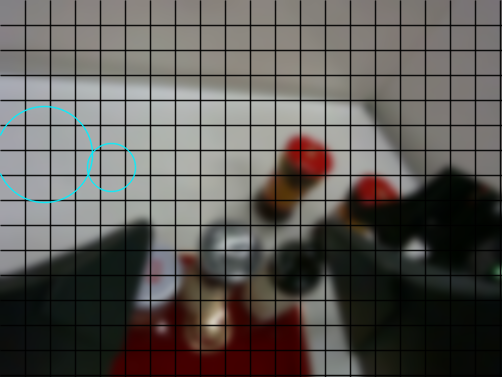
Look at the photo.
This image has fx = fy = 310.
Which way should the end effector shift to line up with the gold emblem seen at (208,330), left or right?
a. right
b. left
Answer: b
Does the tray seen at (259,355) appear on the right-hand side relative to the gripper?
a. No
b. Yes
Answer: b
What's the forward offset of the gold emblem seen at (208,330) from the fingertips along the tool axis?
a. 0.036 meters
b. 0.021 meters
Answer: b
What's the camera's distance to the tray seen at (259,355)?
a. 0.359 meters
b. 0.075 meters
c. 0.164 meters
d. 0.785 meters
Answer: a
